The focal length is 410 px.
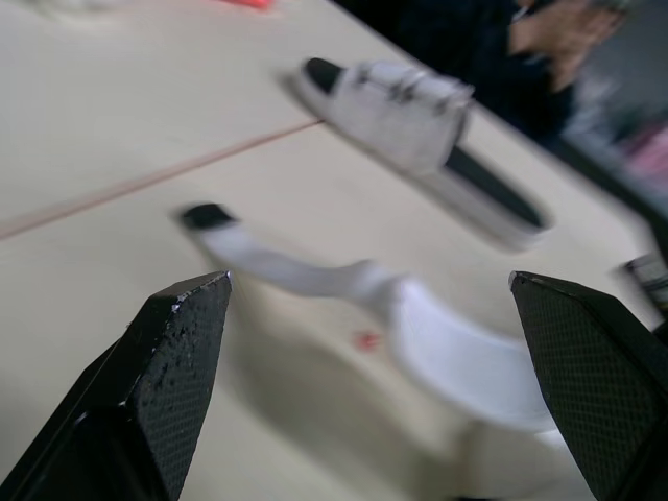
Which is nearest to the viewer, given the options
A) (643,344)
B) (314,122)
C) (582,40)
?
(643,344)

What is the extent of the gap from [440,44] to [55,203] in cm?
92.3

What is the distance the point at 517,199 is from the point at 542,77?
0.75 meters

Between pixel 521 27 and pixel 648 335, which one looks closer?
pixel 648 335

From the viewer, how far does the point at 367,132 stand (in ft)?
1.05

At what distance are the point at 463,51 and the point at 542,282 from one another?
0.96 meters

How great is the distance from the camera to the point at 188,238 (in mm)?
185

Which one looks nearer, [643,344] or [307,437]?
[643,344]

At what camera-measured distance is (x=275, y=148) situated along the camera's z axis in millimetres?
278

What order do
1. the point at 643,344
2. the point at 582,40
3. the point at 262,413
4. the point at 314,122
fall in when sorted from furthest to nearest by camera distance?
the point at 582,40, the point at 314,122, the point at 262,413, the point at 643,344

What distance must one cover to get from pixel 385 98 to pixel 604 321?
27.0 centimetres

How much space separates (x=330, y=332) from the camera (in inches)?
6.91

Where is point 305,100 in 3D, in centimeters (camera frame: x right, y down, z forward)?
(-2.4, -12.8, 34.7)

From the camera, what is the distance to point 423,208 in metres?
0.32

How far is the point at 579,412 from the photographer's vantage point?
7.3 centimetres

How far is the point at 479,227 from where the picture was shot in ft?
1.11

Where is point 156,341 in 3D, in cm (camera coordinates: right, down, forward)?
(-2.7, 1.4, 6.3)

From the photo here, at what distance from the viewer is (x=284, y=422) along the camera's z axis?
0.465 feet

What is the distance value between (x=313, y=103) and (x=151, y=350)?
297 mm

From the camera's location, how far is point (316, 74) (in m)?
0.33

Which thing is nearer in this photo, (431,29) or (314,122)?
(314,122)

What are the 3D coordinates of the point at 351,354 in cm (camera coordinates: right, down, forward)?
(0.7, 4.3, 17.3)
